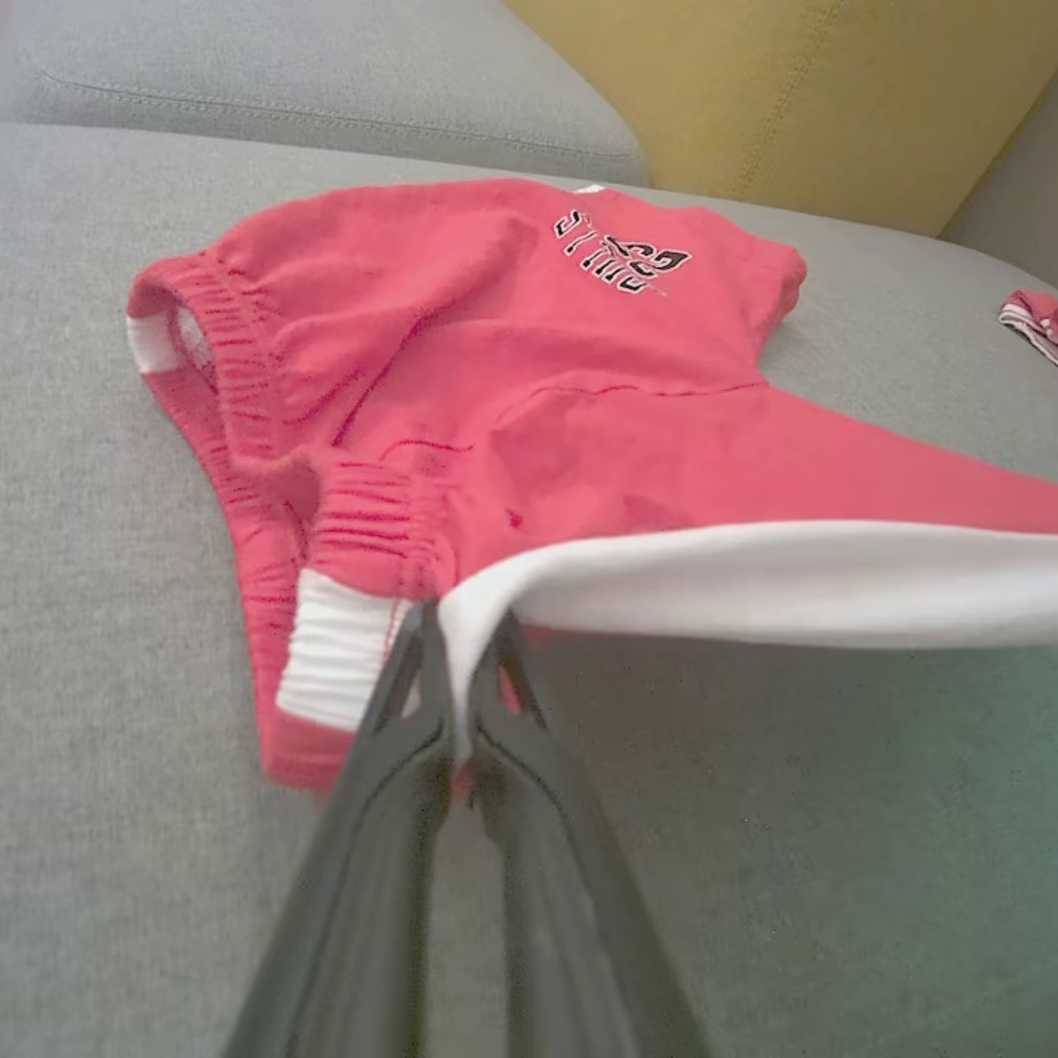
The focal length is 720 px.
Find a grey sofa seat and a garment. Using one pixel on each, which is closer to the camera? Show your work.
Grey sofa seat: at (415, 78), depth ≈ 58.7 cm
Garment: at (447, 357), depth ≈ 24.6 cm
Depths: 24.6 < 58.7
Answer: garment
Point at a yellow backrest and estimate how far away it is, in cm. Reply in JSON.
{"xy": [832, 108], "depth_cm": 60.0}
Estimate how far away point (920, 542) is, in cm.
12.3
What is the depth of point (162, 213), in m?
0.30
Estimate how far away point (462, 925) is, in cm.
15.7
